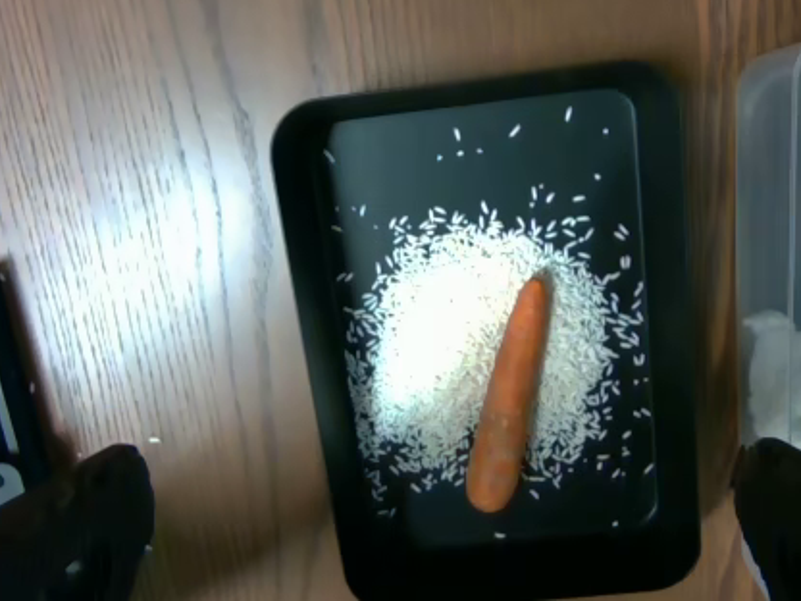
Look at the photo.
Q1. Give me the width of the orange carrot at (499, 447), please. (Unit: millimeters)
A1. Around 27mm, I'd say.

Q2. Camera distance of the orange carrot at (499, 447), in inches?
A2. The orange carrot at (499, 447) sits about 13.1in away.

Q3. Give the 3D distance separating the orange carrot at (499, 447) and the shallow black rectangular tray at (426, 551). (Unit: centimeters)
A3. Roughly 9.2cm.

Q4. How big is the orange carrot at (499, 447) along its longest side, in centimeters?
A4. Roughly 13.1cm at its longest.

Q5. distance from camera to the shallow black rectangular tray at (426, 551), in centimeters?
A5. 37.1cm from the camera.

